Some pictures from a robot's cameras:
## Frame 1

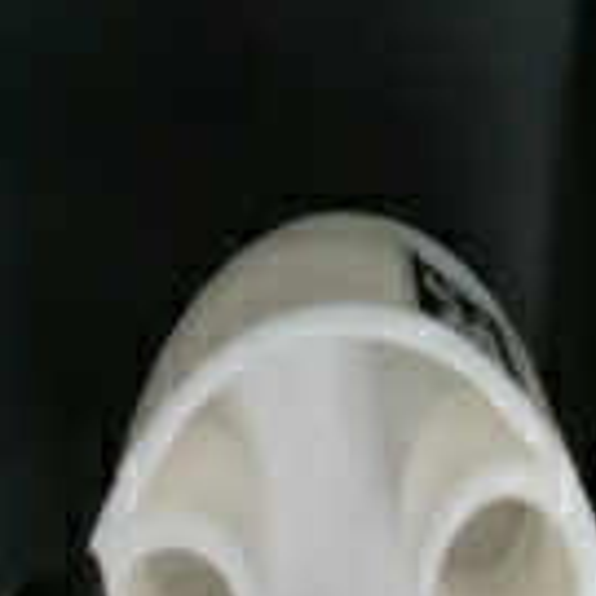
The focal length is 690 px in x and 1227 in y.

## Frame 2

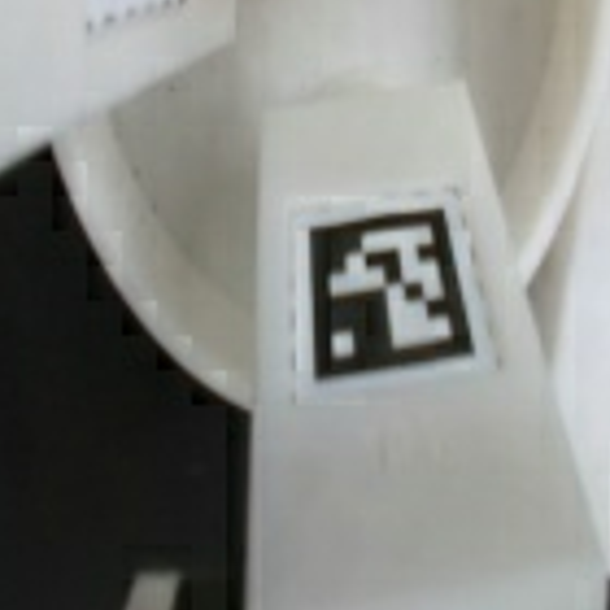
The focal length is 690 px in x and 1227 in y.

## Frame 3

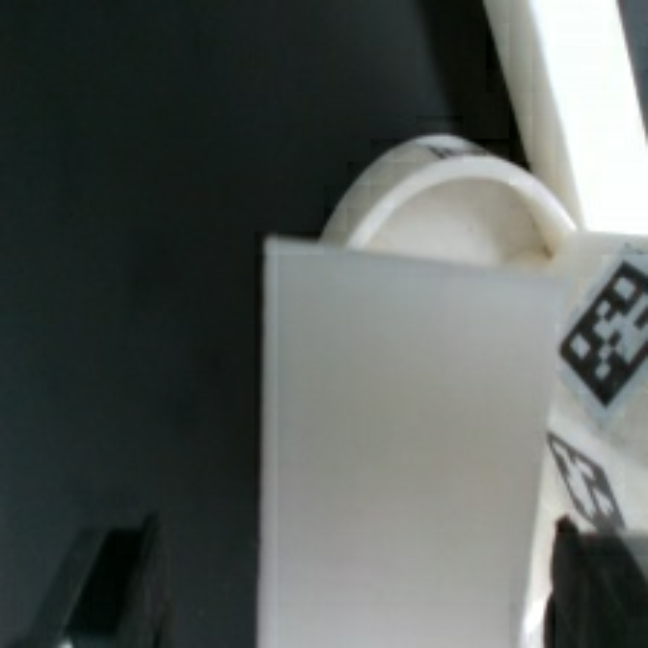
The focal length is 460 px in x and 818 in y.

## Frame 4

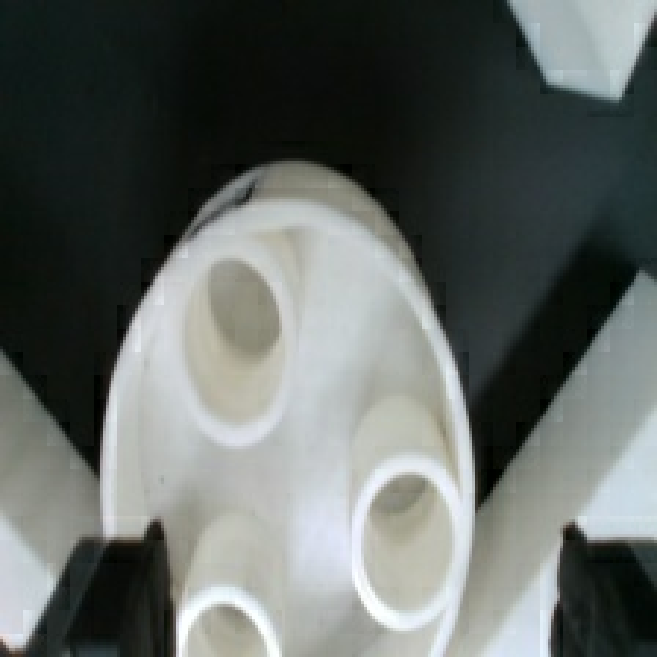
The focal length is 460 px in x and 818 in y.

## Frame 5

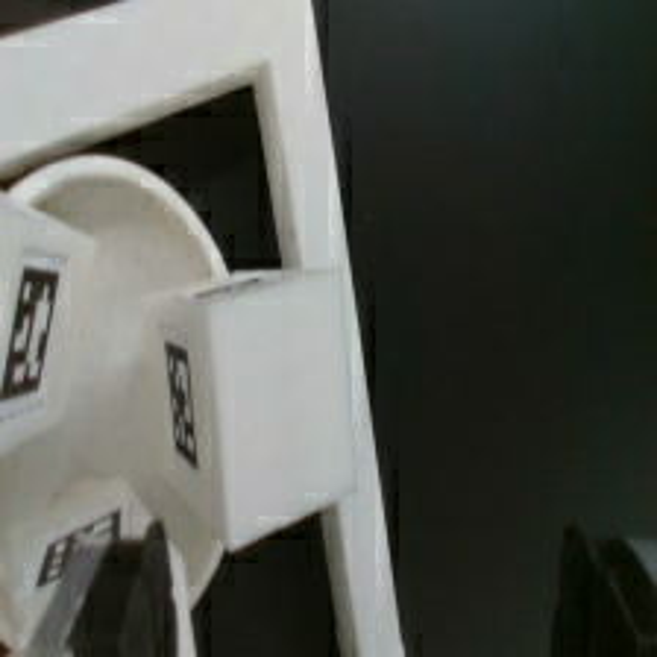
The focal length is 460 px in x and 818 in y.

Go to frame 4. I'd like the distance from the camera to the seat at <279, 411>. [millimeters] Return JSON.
{"estimate_mm": 122}
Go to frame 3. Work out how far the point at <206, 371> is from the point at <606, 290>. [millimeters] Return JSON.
{"estimate_mm": 124}
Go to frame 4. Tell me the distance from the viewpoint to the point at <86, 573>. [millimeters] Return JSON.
{"estimate_mm": 72}
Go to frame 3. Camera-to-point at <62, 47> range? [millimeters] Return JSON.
{"estimate_mm": 141}
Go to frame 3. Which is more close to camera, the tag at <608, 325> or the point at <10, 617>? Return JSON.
{"estimate": "tag at <608, 325>"}
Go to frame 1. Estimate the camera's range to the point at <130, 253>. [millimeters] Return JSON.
{"estimate_mm": 143}
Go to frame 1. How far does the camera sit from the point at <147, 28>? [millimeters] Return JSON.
{"estimate_mm": 135}
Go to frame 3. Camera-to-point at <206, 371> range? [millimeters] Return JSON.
{"estimate_mm": 164}
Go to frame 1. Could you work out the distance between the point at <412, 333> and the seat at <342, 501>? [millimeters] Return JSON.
{"estimate_mm": 35}
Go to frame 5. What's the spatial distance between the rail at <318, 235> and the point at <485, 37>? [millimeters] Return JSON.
{"estimate_mm": 124}
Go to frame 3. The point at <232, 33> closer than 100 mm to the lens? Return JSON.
{"estimate": false}
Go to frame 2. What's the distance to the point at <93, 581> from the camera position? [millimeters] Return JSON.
{"estimate_mm": 171}
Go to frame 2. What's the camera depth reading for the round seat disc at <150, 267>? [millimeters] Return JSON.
{"estimate_mm": 135}
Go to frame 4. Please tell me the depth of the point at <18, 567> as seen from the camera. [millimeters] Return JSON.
{"estimate_mm": 127}
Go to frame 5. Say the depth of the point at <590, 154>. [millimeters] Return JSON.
{"estimate_mm": 279}
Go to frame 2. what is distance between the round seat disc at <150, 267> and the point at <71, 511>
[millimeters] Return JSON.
{"estimate_mm": 51}
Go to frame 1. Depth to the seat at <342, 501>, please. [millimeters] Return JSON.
{"estimate_mm": 139}
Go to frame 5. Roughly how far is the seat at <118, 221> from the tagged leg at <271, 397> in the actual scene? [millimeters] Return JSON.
{"estimate_mm": 91}
